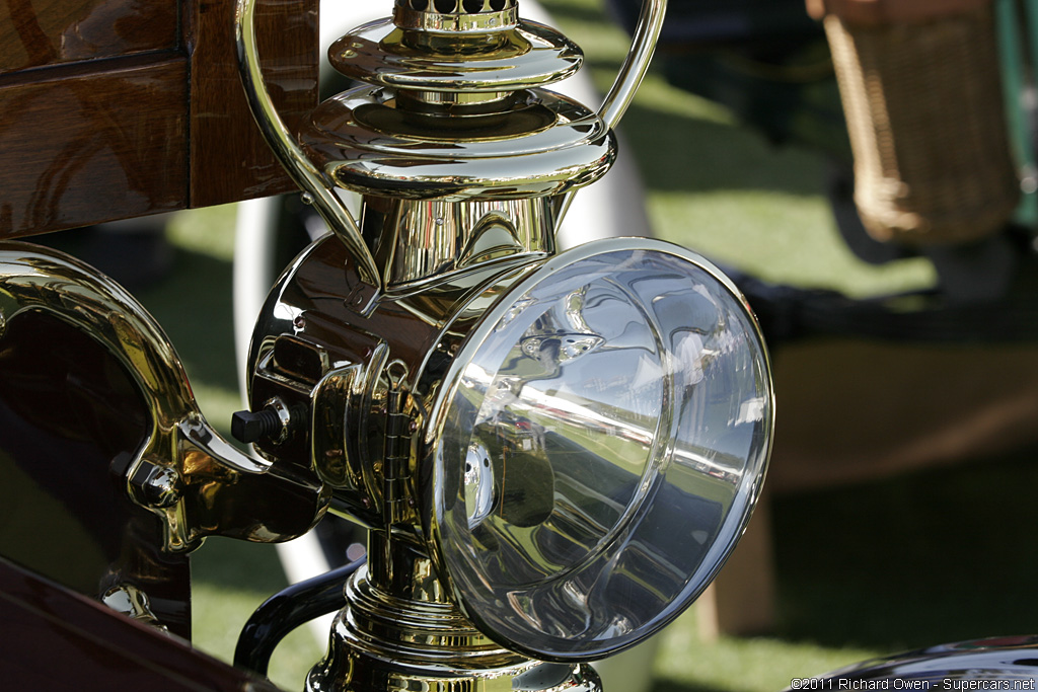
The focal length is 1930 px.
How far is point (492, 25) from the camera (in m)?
0.620
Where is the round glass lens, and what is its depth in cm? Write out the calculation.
Location: (601, 449)
Opposite edges: (523, 648), (676, 250)
Apparent span = sqrt((676 - 523)**2 + (648 - 250)**2) = 426 px
True span ~ 13.8 cm
Distance from the camera = focal length * true span / apparent span = 1930 * 13.8 / 426 = 62.5 cm
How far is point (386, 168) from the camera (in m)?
0.599
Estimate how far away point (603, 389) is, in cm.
62.0
